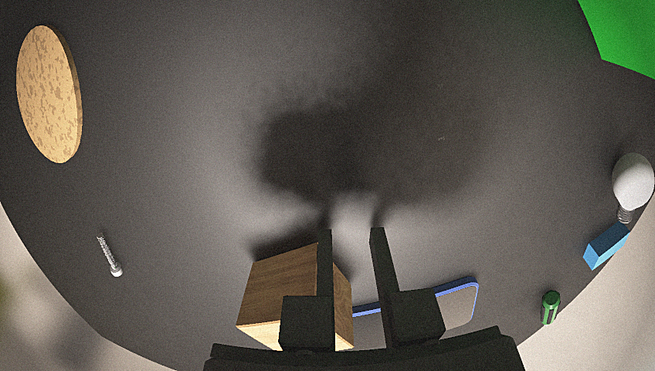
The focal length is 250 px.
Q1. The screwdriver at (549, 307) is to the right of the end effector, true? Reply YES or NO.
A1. YES

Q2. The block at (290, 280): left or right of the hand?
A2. left

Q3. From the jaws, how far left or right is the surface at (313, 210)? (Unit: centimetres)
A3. left 1.7 centimetres

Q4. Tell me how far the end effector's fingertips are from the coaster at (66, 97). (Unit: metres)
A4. about 0.170 metres

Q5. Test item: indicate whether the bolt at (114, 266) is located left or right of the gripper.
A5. left

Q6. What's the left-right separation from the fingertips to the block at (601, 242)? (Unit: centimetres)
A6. right 23.9 centimetres

